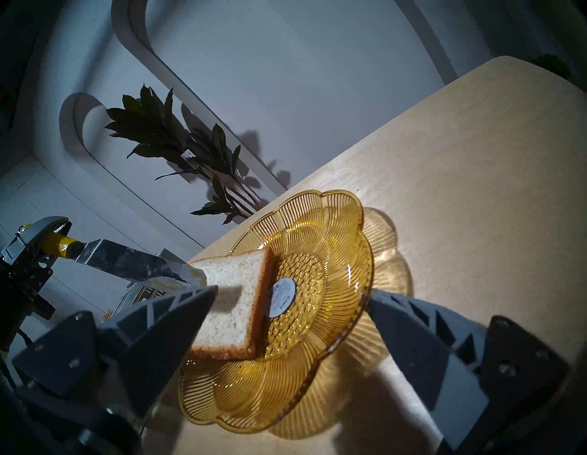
the surface at (225, 232) vs the knife located at (127, 263) closest: The knife located at (127, 263).
measured depth of the amber dish located at (333, 228): 186 millimetres.
shallower of the surface at (391, 214) and the surface at (302, 414): The surface at (302, 414).
